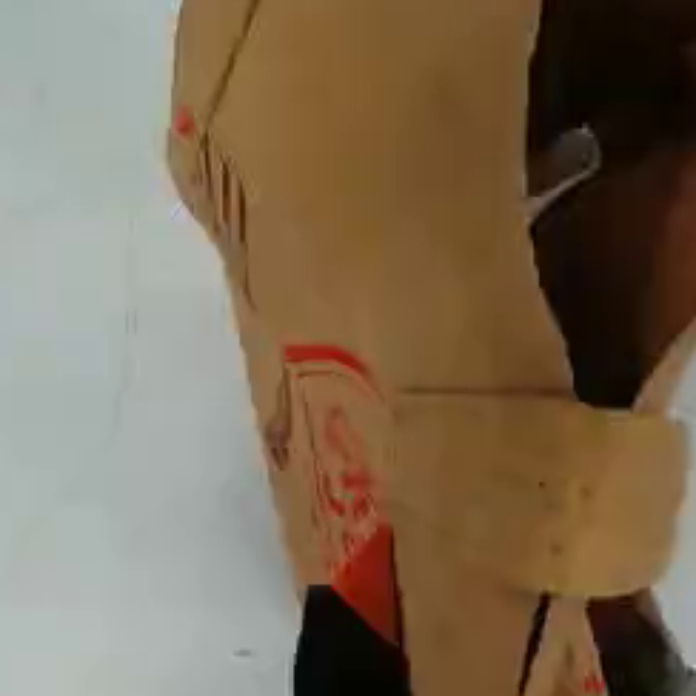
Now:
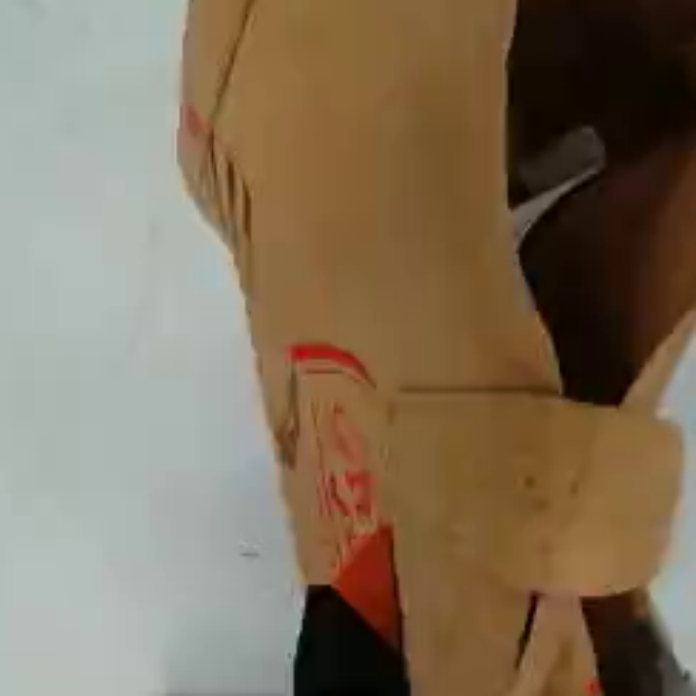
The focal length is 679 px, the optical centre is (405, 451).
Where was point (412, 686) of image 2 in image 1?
on the gripper
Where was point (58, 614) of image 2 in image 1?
out of view
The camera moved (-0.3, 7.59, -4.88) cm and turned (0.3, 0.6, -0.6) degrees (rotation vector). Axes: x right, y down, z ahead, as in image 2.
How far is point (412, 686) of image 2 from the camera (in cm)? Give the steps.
In image 1: it moves with the camera, so can't triangulate
Depth by eye: about 13.4 cm
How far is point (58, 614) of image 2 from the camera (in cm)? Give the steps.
In image 1: out of view, so can't triangulate
Depth by eye: about 62.4 cm
